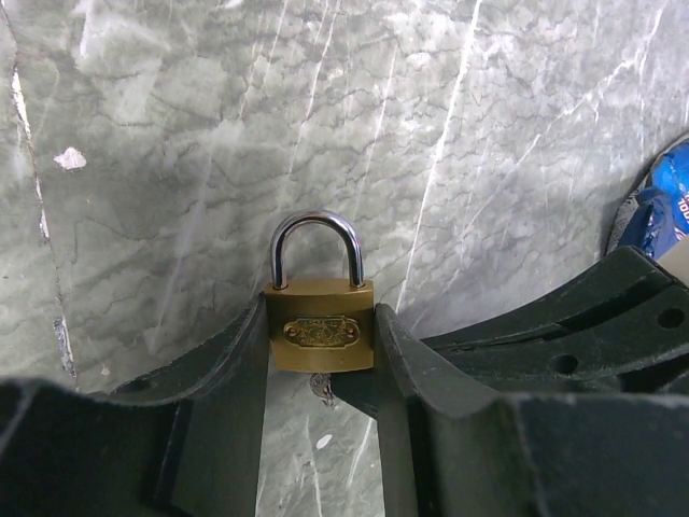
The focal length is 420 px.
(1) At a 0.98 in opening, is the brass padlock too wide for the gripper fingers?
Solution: yep
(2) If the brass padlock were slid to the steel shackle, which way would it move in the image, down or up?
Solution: up
